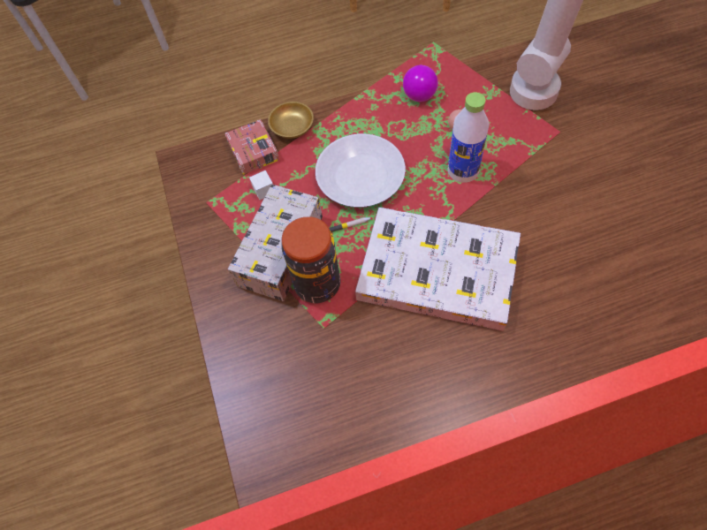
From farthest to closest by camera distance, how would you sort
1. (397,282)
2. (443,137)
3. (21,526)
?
(21,526) > (443,137) > (397,282)

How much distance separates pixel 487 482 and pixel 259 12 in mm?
2319

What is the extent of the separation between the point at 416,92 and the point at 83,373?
133.5cm

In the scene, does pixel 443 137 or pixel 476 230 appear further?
pixel 443 137

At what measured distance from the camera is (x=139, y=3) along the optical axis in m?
2.591

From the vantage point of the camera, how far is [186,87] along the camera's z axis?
2.344m

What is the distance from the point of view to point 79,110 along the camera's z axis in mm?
2317

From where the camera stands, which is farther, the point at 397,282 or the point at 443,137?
the point at 443,137

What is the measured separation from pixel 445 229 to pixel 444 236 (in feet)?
0.045

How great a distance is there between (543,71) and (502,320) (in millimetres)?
459

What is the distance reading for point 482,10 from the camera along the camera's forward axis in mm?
2451

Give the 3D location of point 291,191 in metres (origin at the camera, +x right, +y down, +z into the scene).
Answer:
(-0.104, -0.123, 1.004)

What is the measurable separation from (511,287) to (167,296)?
51.14 inches

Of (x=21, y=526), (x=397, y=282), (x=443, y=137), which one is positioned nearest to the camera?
(x=397, y=282)

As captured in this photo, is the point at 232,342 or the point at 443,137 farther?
the point at 443,137

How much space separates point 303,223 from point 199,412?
1.066 m

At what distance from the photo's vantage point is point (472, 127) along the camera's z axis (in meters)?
0.948

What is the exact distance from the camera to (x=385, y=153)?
1091 millimetres

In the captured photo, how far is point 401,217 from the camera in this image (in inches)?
39.49

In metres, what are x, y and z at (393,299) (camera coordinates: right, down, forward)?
(0.063, 0.054, 0.935)

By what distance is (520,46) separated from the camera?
121.7 centimetres

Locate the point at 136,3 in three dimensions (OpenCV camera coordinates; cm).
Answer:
(-93.6, -113.1, 259.2)

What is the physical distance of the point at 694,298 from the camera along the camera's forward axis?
0.943 meters
